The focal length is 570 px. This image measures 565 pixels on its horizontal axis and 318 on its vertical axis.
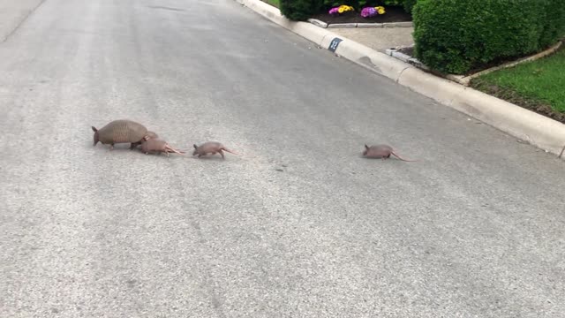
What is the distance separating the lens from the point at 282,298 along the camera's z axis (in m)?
3.54

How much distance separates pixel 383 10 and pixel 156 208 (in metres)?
12.0

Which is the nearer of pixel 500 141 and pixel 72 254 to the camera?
pixel 72 254

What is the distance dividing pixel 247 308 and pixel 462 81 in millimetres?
6919

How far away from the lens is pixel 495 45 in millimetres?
9117

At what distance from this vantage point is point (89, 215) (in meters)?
4.45

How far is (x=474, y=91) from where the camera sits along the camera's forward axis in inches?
344

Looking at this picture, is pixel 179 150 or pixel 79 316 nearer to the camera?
pixel 79 316

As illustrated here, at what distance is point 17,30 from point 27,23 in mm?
1215

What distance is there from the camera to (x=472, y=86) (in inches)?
353

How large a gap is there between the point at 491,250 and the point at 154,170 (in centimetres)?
312

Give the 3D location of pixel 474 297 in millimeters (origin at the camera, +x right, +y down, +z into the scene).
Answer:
(1259, 906, 3725)

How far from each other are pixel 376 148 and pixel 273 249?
243cm

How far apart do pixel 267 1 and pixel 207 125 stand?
48.5 feet

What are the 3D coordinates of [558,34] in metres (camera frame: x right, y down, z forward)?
(4.84, -2.19, 9.96)

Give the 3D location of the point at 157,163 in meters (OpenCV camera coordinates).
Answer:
(-1.25, 0.05, 5.69)

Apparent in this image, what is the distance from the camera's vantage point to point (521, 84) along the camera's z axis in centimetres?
831

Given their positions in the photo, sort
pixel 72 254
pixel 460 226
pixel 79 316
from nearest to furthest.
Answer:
pixel 79 316 < pixel 72 254 < pixel 460 226

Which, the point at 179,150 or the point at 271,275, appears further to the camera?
the point at 179,150

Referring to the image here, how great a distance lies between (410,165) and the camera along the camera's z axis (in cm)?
617

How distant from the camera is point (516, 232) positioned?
185 inches

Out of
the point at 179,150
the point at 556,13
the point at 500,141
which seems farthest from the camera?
the point at 556,13

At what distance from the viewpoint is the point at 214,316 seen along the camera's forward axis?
332cm
